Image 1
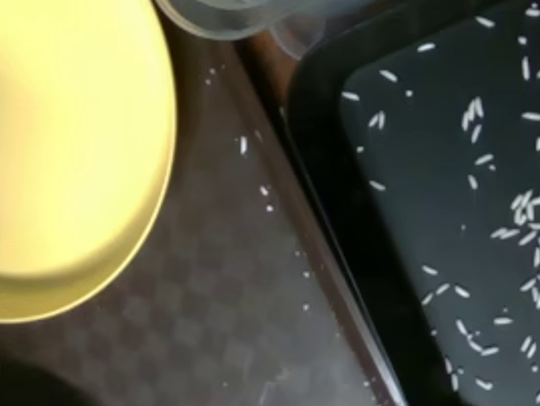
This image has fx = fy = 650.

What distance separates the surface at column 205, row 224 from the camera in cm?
Approx. 27.1 centimetres
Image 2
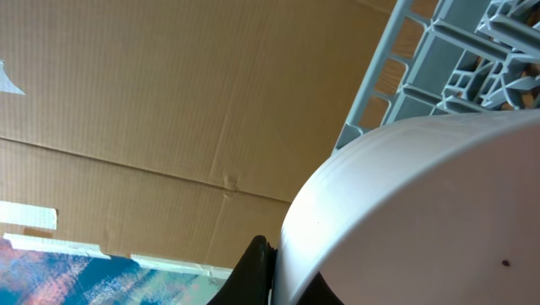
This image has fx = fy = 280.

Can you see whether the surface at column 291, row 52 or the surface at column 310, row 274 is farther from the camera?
The surface at column 291, row 52
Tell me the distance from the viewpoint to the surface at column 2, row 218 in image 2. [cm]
Approx. 51.0 centimetres
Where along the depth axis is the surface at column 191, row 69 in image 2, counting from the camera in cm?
Approx. 43.9 centimetres
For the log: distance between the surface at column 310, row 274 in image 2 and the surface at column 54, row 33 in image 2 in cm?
Approx. 51.5 centimetres
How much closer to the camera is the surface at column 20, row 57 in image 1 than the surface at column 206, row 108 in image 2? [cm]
18.7 centimetres
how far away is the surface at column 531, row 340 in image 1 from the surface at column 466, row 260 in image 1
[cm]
Approx. 3.8 centimetres
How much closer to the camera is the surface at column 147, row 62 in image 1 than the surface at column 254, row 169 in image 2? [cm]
26.0 centimetres
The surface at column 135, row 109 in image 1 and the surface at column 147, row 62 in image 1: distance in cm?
Approx. 2.0 centimetres
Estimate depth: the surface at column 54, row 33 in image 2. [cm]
Approx. 40.0 centimetres
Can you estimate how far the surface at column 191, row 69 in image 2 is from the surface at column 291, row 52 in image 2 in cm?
Approx. 16.4 centimetres
